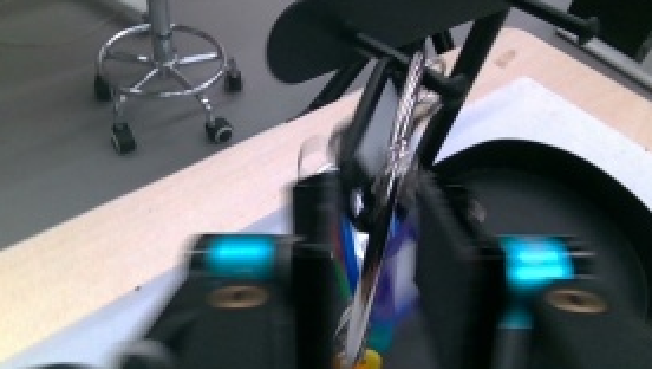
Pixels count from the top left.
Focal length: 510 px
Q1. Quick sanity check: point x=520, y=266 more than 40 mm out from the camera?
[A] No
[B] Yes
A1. B

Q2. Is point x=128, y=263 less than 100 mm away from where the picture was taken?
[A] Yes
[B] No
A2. B

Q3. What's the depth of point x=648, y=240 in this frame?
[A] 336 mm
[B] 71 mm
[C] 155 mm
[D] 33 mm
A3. A

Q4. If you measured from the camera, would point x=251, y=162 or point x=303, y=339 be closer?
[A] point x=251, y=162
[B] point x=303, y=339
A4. B

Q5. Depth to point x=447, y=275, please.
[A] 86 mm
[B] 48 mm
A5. A

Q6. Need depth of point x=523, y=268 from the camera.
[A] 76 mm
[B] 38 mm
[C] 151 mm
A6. A

